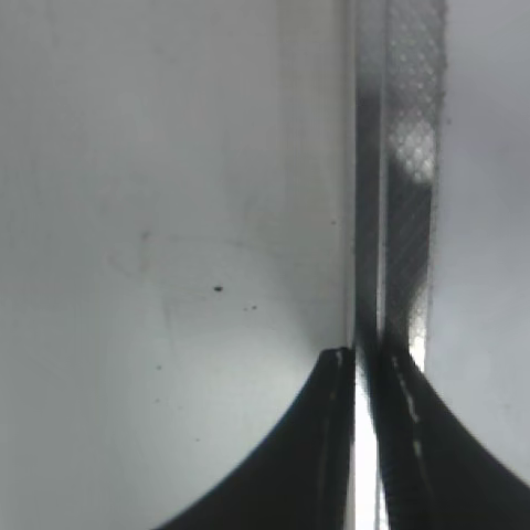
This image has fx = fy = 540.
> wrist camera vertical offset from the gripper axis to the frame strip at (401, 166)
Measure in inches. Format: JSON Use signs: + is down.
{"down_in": -1.9}
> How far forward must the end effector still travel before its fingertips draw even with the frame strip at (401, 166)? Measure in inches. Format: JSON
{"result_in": 0.3}
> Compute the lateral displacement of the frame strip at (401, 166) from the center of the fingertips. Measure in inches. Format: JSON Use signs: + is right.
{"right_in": 0.3}
